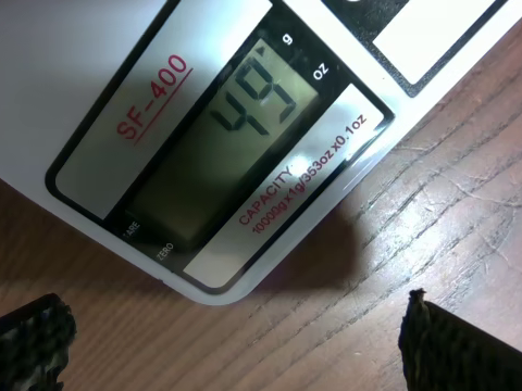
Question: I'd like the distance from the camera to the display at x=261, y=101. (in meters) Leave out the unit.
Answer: 0.083

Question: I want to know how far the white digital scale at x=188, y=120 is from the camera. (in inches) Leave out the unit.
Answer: 3.3

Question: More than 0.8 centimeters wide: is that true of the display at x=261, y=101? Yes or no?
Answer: Yes.

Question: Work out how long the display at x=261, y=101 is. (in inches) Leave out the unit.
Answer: 2.0

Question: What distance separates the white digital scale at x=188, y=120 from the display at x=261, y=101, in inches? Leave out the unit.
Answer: 0.7

